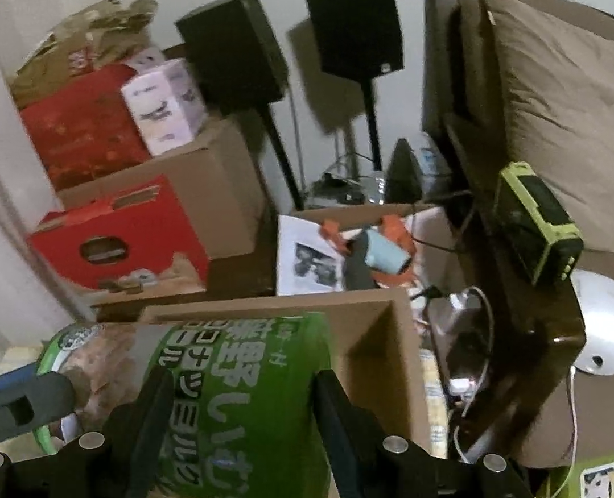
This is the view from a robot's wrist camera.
Pixel x=182, y=357 further away than pixel x=403, y=194?
Answer:
no
How far from the camera would you say pixel x=143, y=10 is, in millimetres?
Answer:
549mm or so.
which one is more distant pixel x=167, y=441 or pixel x=376, y=108
Answer:
Pixel x=376, y=108.
Okay, pixel x=523, y=139 versus pixel x=231, y=496: which one's closer to the camera?
Answer:
Pixel x=231, y=496, it seems.
